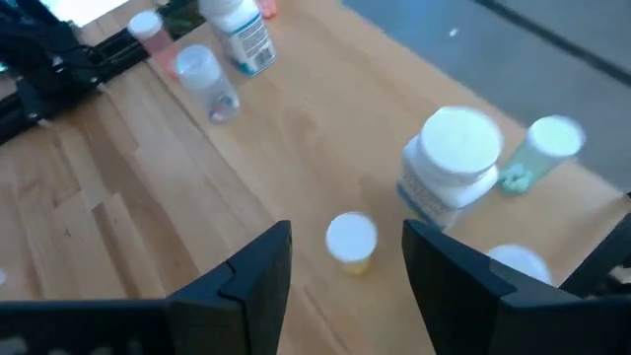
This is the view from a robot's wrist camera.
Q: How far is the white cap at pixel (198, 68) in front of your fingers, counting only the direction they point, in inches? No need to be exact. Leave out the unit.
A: 7
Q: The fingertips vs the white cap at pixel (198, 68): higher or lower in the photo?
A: lower
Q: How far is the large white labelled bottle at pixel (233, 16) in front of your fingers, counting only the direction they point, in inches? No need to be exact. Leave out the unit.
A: 7
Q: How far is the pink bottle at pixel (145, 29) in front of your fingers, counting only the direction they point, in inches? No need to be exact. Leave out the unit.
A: 8
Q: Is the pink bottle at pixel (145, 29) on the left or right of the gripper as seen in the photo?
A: left
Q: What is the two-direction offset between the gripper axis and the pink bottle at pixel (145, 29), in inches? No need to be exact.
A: 6 left; 3 up
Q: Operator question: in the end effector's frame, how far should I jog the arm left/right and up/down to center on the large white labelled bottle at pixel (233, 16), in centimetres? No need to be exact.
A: 8 left; 9 up
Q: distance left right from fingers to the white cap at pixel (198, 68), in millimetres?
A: 108 left
